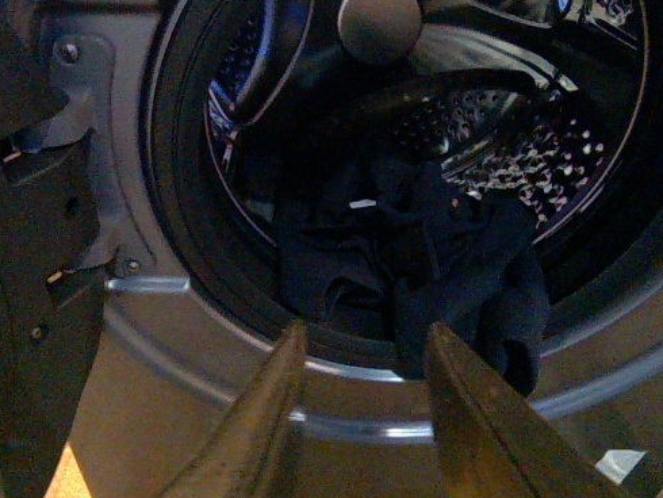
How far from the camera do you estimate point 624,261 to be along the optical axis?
0.40 metres

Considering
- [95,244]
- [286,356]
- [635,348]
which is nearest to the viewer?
[286,356]

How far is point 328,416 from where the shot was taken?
1.565 feet

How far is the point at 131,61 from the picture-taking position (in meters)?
0.28

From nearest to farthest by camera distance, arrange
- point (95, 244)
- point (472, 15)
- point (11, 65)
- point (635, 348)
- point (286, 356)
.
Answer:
point (286, 356)
point (11, 65)
point (95, 244)
point (635, 348)
point (472, 15)

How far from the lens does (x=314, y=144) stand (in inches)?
30.07

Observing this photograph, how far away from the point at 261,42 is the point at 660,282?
1.690ft

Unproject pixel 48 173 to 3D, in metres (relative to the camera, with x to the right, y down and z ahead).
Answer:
(-0.144, -0.038, 0.267)

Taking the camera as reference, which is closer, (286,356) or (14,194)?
(286,356)

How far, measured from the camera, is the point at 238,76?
0.70 metres

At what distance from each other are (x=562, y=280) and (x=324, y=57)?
42.0cm

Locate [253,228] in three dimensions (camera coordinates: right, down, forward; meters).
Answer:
(-0.065, -0.017, 0.448)

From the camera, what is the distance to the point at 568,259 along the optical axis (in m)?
0.45

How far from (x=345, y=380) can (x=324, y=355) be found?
3.1cm

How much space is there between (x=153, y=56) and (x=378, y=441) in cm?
37.0

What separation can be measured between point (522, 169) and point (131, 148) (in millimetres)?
565

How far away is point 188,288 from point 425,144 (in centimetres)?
50.8

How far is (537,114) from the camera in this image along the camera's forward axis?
2.457 feet

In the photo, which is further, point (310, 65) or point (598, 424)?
point (310, 65)

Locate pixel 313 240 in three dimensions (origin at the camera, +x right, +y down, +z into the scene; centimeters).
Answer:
(-1.7, -0.8, 48.8)

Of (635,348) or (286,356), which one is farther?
(635,348)

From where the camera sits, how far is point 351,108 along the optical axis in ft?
2.44

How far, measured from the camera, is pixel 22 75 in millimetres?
240
